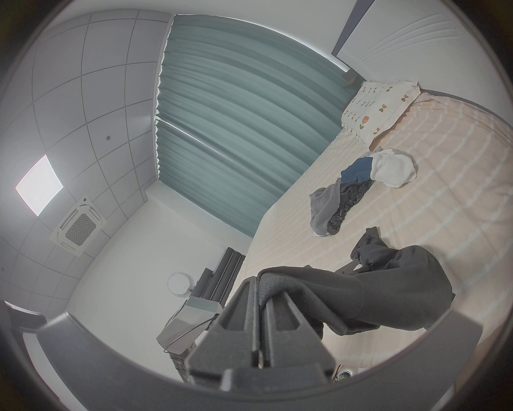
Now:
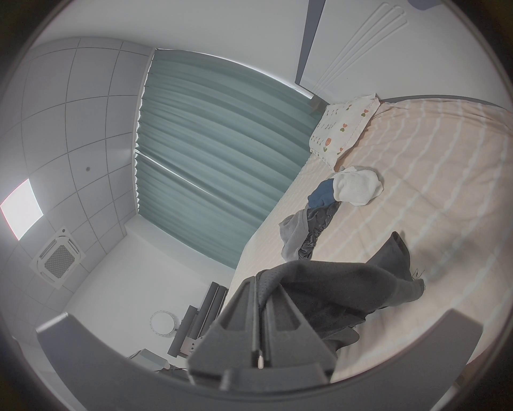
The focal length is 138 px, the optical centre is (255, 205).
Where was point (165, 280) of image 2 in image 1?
[183, 243]
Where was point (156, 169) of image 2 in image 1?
[177, 135]
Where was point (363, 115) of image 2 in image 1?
[403, 100]
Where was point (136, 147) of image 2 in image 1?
[157, 113]
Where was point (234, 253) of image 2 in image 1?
[252, 222]
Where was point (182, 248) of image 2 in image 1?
[200, 213]
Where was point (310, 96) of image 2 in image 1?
[346, 69]
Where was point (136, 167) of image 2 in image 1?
[157, 134]
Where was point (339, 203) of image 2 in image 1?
[372, 182]
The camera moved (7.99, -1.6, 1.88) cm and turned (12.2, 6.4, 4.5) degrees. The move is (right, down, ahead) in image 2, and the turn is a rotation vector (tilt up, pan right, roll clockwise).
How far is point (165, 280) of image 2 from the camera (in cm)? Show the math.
Same point in image 1: (183, 243)
Lens distortion: too large to triangulate
Depth ≈ 236.6 cm
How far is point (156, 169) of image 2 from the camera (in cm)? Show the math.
Same point in image 1: (177, 135)
Lens distortion: too large to triangulate
Depth ≈ 201.6 cm
